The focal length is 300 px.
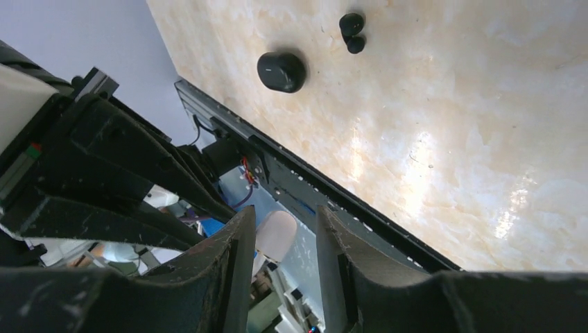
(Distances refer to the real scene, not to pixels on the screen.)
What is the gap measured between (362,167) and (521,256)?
0.477ft

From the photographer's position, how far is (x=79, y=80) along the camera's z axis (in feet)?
0.45

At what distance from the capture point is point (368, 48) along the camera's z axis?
21.6 centimetres

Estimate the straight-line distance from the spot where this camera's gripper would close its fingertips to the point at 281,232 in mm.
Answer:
47

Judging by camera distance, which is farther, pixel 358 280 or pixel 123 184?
pixel 123 184

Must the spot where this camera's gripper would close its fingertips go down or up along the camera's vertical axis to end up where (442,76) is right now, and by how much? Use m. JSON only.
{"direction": "up", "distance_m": 0.077}

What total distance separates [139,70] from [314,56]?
0.59 m

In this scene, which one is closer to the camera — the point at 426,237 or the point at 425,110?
the point at 425,110

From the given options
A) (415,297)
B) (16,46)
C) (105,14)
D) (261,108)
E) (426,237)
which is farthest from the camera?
(105,14)

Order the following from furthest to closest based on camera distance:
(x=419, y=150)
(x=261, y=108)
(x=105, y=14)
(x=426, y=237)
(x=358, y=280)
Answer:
(x=105, y=14) → (x=261, y=108) → (x=426, y=237) → (x=419, y=150) → (x=358, y=280)

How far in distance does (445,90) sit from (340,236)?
0.14m

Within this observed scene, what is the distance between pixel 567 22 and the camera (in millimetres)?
126

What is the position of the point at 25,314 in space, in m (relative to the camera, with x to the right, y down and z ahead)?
(-0.028, 0.015, 0.031)

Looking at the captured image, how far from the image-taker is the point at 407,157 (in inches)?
9.60

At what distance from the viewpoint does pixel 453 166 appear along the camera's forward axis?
0.693ft

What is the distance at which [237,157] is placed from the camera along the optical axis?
1.886ft

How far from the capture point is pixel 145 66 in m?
0.71

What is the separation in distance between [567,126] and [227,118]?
1.652 feet

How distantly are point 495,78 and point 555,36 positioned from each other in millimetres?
31

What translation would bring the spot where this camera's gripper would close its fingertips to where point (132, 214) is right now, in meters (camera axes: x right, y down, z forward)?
(-0.085, 0.005, 0.014)

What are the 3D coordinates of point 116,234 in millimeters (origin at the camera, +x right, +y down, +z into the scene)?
(-92, 34, 154)

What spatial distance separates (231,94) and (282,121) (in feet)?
0.46

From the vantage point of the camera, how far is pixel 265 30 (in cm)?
30.9

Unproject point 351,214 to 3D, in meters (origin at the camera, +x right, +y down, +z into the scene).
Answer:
(0.071, 0.057, 0.374)

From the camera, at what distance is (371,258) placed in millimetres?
82

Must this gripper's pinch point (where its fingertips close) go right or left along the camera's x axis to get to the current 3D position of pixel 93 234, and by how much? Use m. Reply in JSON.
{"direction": "left", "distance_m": 0.095}

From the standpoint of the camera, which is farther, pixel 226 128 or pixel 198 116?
pixel 198 116
